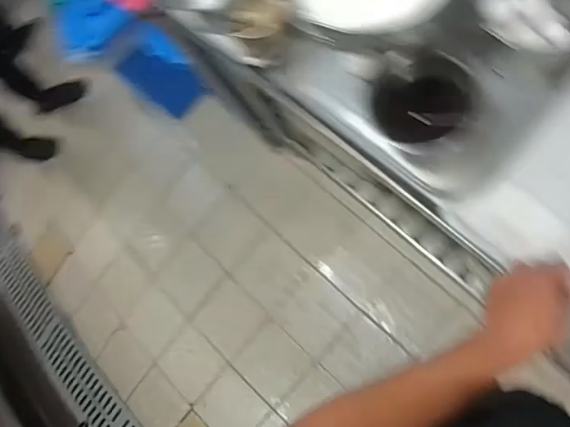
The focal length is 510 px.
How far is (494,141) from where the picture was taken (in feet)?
2.038

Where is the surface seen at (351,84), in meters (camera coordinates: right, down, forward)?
(0.087, -0.178, 0.677)

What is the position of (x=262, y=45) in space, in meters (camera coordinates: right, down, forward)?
(-0.047, -0.286, 0.831)

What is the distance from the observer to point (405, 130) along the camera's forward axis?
2.775 ft

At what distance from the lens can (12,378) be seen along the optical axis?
1509 millimetres

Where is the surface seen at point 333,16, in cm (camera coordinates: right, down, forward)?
(4.9, -23.3, 56.2)

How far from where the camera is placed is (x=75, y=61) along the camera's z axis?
1414 millimetres

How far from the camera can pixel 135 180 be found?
68.52 inches

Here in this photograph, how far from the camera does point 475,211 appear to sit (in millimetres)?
614

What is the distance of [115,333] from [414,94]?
52.64 inches

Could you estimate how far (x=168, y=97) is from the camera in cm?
169.3

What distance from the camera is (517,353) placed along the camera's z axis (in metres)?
0.445

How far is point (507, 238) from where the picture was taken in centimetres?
58.2
